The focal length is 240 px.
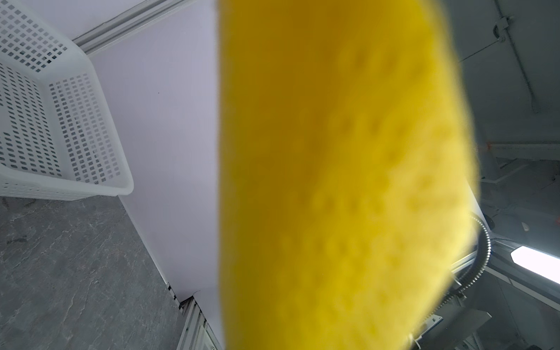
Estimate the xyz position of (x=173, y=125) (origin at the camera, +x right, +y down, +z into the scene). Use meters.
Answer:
(-0.303, -0.131, 0.647)

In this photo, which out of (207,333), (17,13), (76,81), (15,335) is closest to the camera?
(15,335)

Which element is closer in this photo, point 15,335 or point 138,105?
point 15,335

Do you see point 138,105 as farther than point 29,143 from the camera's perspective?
Yes

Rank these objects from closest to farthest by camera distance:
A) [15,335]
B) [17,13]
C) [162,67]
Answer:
[15,335], [17,13], [162,67]

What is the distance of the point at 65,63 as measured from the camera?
47.3 cm

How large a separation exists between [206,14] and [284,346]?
739 millimetres

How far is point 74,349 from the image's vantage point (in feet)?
1.112

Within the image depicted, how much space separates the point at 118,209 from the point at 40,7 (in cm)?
43.9

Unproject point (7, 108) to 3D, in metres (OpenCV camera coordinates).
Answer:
(-0.480, -0.108, 0.375)

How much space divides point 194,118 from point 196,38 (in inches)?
8.09

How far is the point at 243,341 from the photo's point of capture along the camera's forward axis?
0.071 meters

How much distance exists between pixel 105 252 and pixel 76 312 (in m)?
0.121

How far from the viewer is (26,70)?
0.434 metres

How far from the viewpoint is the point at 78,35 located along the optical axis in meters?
0.555

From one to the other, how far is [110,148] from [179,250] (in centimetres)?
34.9

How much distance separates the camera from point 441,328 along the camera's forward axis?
698 millimetres

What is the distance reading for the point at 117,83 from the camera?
60.4 centimetres

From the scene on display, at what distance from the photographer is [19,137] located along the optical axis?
37.6 cm

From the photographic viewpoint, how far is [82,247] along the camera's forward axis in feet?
1.371

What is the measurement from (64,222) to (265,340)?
1.668 ft

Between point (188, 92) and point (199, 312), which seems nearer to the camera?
point (188, 92)

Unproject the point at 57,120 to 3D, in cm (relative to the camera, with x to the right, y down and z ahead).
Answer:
(-46.9, -10.7, 45.8)
